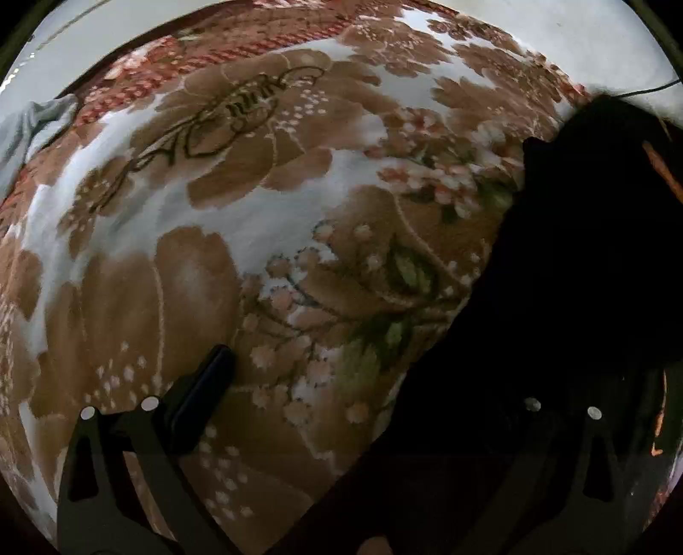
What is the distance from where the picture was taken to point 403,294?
0.406ft

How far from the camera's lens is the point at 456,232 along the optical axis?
0.469 ft

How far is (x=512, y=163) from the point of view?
182 millimetres

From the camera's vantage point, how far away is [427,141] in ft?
0.567

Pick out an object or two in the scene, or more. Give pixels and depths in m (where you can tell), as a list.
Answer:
- blanket (256, 192): 0.137 m
- garment (555, 320)
- pale grey cloth (30, 124)

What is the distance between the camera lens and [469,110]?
208mm

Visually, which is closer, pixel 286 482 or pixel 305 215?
pixel 286 482

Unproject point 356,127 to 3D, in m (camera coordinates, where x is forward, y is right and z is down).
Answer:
(0.169, 0.011, -0.108)

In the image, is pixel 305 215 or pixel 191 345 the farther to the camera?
pixel 305 215

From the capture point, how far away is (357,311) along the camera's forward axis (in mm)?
117

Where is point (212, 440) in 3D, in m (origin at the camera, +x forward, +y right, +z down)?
(0.084, -0.054, 0.069)

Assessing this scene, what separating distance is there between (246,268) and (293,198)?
0.048 meters

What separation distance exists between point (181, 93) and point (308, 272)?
228 mm

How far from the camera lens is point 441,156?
16.8cm

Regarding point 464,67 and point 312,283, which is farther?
point 464,67

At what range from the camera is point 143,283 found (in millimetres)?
106

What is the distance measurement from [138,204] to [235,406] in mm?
129

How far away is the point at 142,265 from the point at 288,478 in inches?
4.90
